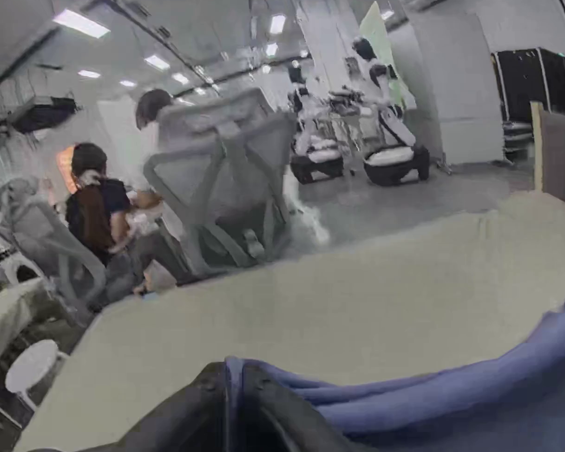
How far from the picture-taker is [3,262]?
56.24 inches

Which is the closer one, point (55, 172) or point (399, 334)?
point (399, 334)

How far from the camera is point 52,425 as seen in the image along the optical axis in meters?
0.346

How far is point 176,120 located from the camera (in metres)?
0.658

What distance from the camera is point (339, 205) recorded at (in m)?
2.573

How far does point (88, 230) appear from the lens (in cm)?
102.6

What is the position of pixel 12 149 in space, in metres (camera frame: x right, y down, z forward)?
(-6.403, -2.201, 3.971)

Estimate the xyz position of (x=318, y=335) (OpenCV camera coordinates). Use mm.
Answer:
(86, 237, 549)

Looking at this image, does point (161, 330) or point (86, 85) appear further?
point (86, 85)

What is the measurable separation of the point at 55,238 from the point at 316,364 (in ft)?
3.708

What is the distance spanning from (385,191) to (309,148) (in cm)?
136.1

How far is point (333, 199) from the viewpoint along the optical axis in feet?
9.007

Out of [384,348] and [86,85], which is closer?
[384,348]

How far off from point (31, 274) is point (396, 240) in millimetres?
2601

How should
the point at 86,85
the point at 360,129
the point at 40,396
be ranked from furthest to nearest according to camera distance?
the point at 86,85 → the point at 360,129 → the point at 40,396

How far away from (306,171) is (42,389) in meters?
3.414

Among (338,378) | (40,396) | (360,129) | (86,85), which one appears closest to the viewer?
(338,378)

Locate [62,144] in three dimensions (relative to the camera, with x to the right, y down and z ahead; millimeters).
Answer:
(-5251, -2231, 4809)

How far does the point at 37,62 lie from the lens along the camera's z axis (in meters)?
3.460

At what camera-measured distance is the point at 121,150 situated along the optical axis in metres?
5.292

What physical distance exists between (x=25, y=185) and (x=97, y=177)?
365 mm

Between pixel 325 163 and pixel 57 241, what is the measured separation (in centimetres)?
311.3

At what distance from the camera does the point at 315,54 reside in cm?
476.9
